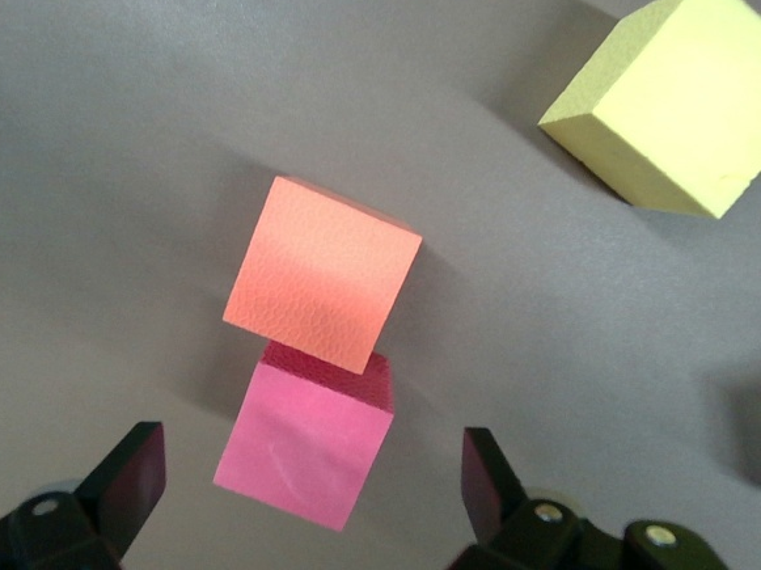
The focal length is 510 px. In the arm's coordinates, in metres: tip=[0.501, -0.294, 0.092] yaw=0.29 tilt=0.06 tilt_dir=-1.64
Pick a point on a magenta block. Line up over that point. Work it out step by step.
Magenta block: at (313, 419)
Going straight down, the gripper lands at: (322, 399)
Gap right in the image ≈ -0.004 m
Gap up in the image ≈ -0.009 m
Image right, in the arm's axes = (cos(yaw), sin(yaw)) = (cos(0.29), sin(0.29)) = (0.958, 0.286)
Image up, in the arm's axes = (-sin(yaw), cos(yaw)) = (-0.286, 0.958)
Move = gap right × image right + gap up × image up = -0.004 × (0.958, 0.286) + (-0.009) × (-0.286, 0.958) = (-0.001, -0.010) m
New position = tip + move = (0.501, -0.294) + (-0.001, -0.010) = (0.500, -0.304) m
Length of the move = √((-0.001)² + (-0.010)²) = 0.010 m
Already lined up (within 0.02 m)? 0.010 < 0.02, so yes
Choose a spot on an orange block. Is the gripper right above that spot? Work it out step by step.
Orange block: at (329, 261)
Going straight down, the gripper lands at: (322, 399)
Gap right in the image ≈ 0.005 m
Gap up in the image ≈ 0.057 m
Image right, in the arm's axes = (cos(yaw), sin(yaw)) = (cos(0.29), sin(0.29)) = (0.958, 0.286)
Image up, in the arm's axes = (-sin(yaw), cos(yaw)) = (-0.286, 0.958)
Move = gap right × image right + gap up × image up = 0.005 × (0.958, 0.286) + 0.057 × (-0.286, 0.958) = (-0.012, 0.056) m
New position = tip + move = (0.501, -0.294) + (-0.012, 0.056) = (0.489, -0.238) m
Length of the move = √((-0.012)² + 0.056²) = 0.057 m
Lined up (within 0.02 m)? 0.057 ≥ 0.02, so no
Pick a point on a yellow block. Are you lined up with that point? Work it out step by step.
Yellow block: at (660, 112)
Going straight down, the gripper lands at: (322, 399)
Gap right in the image ≈ 0.127 m
Gap up in the image ≈ 0.109 m
Image right, in the arm's axes = (cos(yaw), sin(yaw)) = (cos(0.29), sin(0.29)) = (0.958, 0.286)
Image up, in the arm's axes = (-sin(yaw), cos(yaw)) = (-0.286, 0.958)
Move = gap right × image right + gap up × image up = 0.127 × (0.958, 0.286) + 0.109 × (-0.286, 0.958) = (0.090, 0.141) m
New position = tip + move = (0.501, -0.294) + (0.090, 0.141) = (0.591, -0.153) m
Length of the move = √(0.090² + 0.141²) = 0.167 m
Lined up (within 0.02 m)? 0.167 ≥ 0.02, so no
